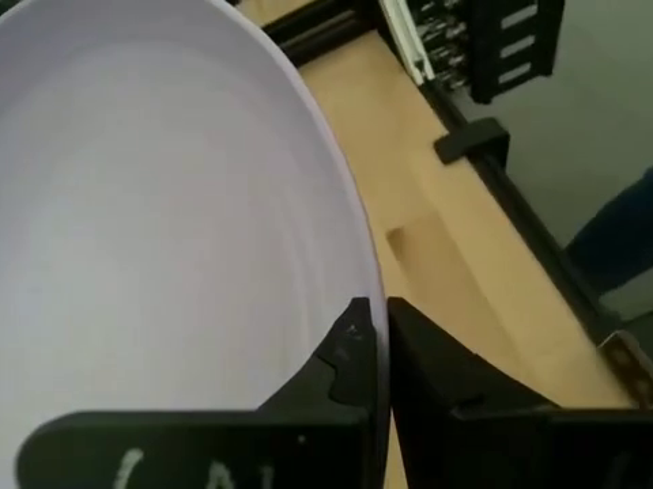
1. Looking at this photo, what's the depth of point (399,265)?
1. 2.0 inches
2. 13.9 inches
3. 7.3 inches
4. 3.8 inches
2
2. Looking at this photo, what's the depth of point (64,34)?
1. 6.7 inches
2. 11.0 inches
1
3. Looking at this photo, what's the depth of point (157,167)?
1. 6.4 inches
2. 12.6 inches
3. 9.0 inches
1
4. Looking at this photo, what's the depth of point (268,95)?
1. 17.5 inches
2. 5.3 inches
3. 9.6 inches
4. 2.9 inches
2
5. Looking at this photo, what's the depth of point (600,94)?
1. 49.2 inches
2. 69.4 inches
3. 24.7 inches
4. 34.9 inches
1
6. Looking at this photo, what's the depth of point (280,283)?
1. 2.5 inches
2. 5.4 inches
2
